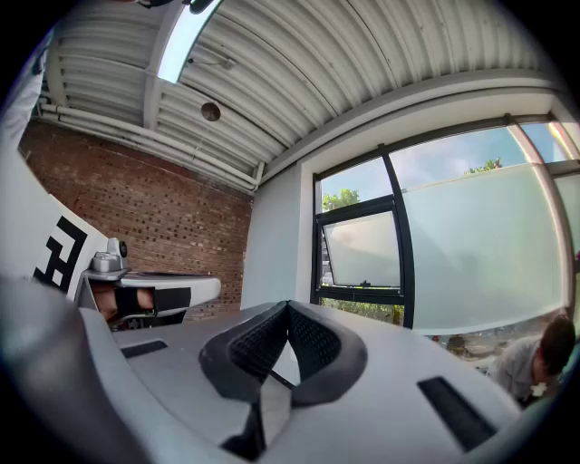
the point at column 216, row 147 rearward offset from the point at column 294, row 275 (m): 0.39
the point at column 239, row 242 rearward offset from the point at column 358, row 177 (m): 0.68
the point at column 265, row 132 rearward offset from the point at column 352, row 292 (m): 0.39
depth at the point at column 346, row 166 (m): 1.54
